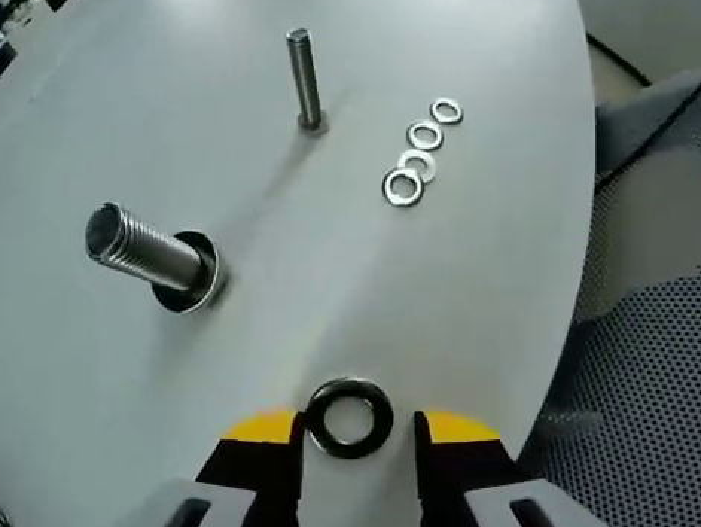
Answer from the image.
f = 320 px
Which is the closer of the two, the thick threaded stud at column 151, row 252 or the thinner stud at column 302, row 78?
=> The thick threaded stud
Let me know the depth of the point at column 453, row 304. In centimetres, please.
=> 13.3 cm
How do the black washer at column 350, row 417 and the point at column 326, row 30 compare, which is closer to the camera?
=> The black washer at column 350, row 417
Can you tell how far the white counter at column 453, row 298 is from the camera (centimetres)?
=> 13.4 cm
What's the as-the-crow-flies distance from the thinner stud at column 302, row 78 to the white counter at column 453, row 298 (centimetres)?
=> 11.7 cm
